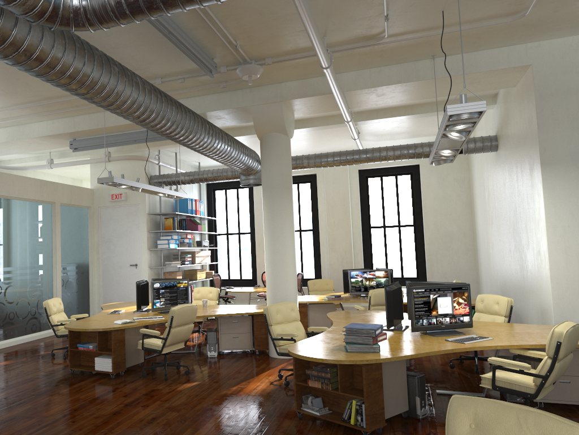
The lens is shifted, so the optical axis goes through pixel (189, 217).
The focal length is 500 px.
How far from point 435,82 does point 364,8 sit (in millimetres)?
2157

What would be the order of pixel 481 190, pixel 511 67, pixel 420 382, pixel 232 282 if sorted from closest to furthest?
pixel 420 382 < pixel 511 67 < pixel 481 190 < pixel 232 282

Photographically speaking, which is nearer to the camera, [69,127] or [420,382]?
[420,382]

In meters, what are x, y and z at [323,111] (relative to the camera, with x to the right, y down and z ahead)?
(2.36, -1.85, 8.79)

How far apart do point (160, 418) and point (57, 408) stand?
1.33 metres

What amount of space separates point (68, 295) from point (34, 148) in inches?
141

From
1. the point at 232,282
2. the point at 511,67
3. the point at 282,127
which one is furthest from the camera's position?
the point at 232,282

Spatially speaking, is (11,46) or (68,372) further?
(68,372)

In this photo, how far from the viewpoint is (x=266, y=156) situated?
27.7 feet

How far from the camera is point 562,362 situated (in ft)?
14.5

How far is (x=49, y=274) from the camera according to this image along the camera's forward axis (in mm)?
11460

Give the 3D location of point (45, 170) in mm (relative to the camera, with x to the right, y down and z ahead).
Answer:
(-4440, -1458, 15482)

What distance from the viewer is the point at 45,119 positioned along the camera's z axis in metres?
9.81

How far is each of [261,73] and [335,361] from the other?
466cm

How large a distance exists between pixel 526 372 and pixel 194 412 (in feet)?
10.6

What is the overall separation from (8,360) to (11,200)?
3394 mm

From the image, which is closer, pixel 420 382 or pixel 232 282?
pixel 420 382

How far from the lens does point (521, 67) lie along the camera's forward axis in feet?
22.6

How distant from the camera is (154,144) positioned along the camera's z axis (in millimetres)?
11948

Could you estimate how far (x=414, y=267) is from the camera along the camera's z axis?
20.7m

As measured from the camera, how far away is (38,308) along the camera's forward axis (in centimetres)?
1106

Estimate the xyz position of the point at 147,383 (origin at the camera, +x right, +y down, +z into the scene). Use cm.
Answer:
(-57, 226, 685)

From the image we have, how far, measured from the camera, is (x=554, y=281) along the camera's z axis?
6.55 metres
